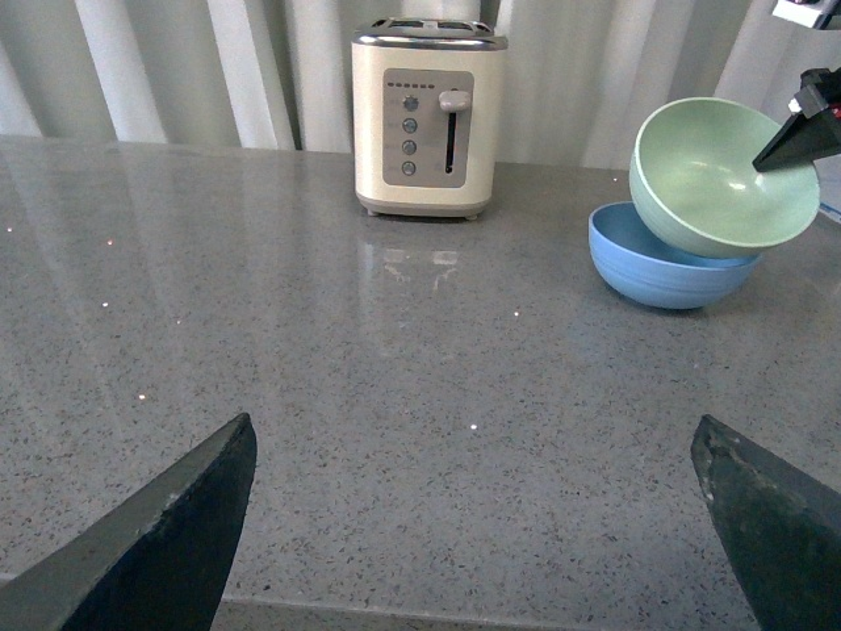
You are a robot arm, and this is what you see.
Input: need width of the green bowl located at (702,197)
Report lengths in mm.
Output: 143 millimetres.
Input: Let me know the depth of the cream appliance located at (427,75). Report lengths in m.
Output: 0.483 metres.
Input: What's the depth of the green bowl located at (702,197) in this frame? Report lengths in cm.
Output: 44.9 centimetres.
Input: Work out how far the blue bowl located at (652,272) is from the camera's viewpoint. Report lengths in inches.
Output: 15.3 inches.
